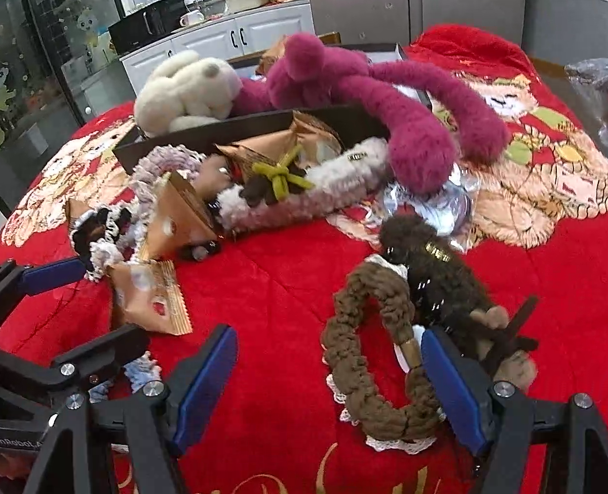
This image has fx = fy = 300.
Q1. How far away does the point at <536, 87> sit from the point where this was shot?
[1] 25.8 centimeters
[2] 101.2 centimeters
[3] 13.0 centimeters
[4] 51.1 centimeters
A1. 1

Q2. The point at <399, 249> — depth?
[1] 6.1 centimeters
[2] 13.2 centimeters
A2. 2

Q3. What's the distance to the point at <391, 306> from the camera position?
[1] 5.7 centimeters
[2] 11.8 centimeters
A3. 2

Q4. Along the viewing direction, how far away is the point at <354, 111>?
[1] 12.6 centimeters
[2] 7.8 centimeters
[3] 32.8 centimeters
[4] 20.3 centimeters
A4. 4

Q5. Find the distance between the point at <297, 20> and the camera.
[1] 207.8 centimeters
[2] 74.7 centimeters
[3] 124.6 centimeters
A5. 3

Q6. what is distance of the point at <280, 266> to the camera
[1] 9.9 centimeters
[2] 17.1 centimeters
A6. 2

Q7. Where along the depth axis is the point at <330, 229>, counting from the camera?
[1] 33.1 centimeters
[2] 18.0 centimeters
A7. 2

